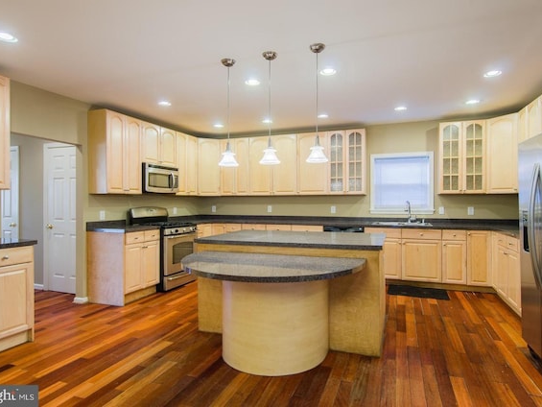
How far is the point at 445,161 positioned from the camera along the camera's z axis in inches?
197

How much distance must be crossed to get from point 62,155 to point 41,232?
1138 mm

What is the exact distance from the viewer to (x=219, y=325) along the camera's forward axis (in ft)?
10.8

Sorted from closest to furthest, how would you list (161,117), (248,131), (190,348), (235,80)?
(190,348) → (235,80) → (161,117) → (248,131)

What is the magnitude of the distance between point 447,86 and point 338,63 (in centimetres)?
143

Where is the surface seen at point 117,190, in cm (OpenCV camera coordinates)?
(-195, -16, 445)

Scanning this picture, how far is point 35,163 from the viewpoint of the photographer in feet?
16.2

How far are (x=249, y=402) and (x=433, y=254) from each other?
3.58 m

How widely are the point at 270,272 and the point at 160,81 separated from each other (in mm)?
2499

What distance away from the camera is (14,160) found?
499 centimetres

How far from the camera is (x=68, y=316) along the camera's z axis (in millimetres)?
3854

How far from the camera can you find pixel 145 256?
14.9 feet

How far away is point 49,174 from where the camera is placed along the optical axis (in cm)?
481

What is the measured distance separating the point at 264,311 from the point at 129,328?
173cm

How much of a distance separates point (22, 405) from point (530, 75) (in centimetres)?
497

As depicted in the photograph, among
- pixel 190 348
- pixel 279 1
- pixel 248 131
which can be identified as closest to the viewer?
pixel 279 1

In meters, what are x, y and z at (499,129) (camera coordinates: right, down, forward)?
(3.07, -1.00, 4.58)

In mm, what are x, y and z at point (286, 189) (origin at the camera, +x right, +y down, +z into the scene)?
(265, -236, 5874)

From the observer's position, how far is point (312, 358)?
259 centimetres

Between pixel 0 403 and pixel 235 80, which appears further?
pixel 235 80

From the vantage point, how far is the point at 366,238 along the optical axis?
10.4 feet

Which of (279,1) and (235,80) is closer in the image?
(279,1)

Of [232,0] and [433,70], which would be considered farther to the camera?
[433,70]
